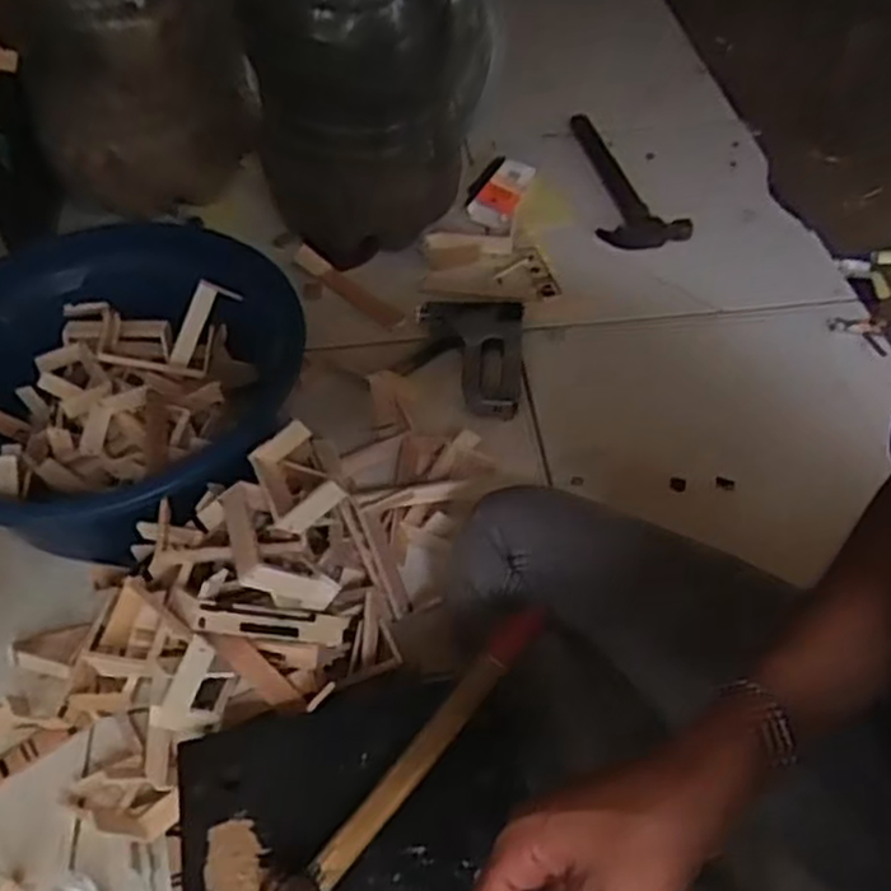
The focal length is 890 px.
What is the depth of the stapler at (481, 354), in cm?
95.5
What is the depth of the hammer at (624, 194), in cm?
116.7
